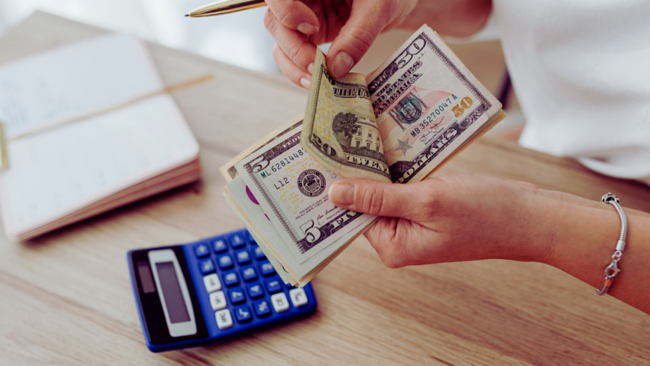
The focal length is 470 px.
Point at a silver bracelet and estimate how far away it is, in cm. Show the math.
Position in the image: (619, 244)
Endpoints: (606, 293), (618, 197)
Span in pixels = √((618 − 606)² + (293 − 197)²) = 97 px
True span ≈ 5.9 cm
Distance from the camera = focal length × true span / span in pixels = 470 × 5.9 / 97 = 28.6 cm
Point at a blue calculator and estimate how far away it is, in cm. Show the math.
Position in the image: (211, 292)
Endpoints: (134, 292), (312, 290)
Span in pixels = √((312 − 134)² + (292 − 290)²) = 178 px
True span ≈ 12.1 cm
Distance from the camera = focal length × true span / span in pixels = 470 × 12.1 / 178 = 31.9 cm
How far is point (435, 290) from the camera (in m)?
0.33
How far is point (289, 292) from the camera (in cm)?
32.2
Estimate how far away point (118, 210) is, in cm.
37.8
